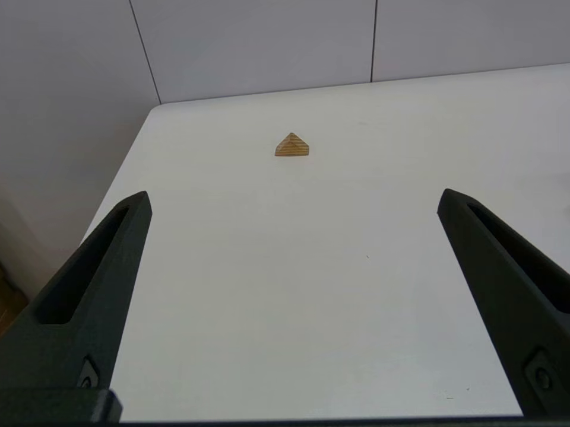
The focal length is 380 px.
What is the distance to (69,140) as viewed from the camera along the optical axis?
2.551ft

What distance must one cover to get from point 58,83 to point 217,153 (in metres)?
0.385

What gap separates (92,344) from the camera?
75 millimetres

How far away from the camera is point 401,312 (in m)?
0.340

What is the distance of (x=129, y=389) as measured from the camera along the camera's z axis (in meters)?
0.302

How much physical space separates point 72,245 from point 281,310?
2.755 ft

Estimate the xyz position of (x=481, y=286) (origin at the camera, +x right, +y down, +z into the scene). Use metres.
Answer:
(0.051, 0.019, 0.100)

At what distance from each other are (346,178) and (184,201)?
20.8cm

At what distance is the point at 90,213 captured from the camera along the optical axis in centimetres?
90.8

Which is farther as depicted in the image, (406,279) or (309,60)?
(309,60)

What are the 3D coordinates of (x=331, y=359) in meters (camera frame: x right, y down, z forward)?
(0.037, 0.119, 0.310)

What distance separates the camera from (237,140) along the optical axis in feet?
1.927

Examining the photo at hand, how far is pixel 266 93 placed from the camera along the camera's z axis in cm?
71.1

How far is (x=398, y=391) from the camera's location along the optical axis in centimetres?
28.8

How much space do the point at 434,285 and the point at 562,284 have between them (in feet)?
0.958

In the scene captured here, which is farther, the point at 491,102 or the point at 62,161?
the point at 62,161

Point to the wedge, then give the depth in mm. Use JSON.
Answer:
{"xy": [293, 146], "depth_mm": 545}

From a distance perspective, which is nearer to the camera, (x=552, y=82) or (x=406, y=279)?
(x=406, y=279)
